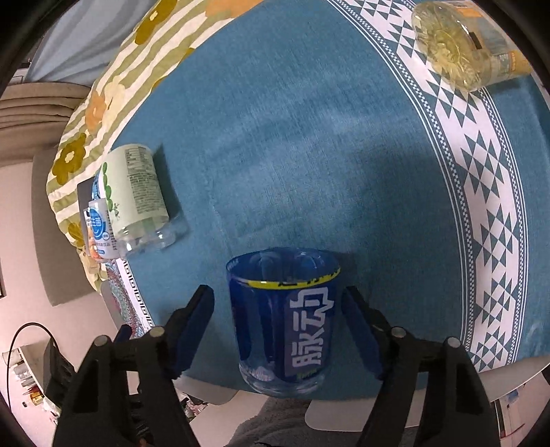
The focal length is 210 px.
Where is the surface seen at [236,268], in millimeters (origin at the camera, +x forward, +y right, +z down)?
(109, -21, 18)

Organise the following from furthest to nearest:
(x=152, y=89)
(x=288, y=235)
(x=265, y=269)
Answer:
(x=152, y=89)
(x=288, y=235)
(x=265, y=269)

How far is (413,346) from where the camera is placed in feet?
0.198

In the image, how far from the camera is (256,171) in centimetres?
15.0

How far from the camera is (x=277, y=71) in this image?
126 millimetres

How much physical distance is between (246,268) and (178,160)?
0.142 m

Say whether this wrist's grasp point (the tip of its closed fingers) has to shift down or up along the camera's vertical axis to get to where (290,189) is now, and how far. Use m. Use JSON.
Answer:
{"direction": "up", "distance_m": 0.067}

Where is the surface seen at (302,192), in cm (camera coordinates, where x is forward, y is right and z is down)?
(13.9, 1.8, -2.8)

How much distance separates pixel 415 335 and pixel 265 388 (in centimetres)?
11.3

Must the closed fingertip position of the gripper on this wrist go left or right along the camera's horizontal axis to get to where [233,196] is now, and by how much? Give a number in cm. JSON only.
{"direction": "left", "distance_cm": 3.4}

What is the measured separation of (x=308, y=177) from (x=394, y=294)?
0.323 feet

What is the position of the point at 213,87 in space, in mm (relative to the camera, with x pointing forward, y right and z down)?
(151, -56, -132)

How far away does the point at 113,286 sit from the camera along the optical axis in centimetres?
32.8

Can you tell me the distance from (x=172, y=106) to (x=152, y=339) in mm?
221

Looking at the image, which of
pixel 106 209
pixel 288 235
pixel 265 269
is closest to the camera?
pixel 265 269

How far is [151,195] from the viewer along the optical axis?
0.564 feet

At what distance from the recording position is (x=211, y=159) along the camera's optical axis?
166 millimetres

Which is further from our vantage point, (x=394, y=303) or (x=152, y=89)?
(x=152, y=89)

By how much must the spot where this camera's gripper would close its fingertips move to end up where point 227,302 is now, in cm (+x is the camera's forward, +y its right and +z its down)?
(6.2, -4.7, 2.8)

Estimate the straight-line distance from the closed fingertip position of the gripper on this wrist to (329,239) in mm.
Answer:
48

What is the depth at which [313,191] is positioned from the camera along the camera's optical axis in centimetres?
13.6

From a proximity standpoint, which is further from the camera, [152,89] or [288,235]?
[152,89]

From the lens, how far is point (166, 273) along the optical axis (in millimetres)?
229

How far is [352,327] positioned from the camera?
3.66 inches

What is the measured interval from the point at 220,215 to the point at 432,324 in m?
0.190

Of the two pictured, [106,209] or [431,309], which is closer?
[431,309]

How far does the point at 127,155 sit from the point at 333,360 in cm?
26.7
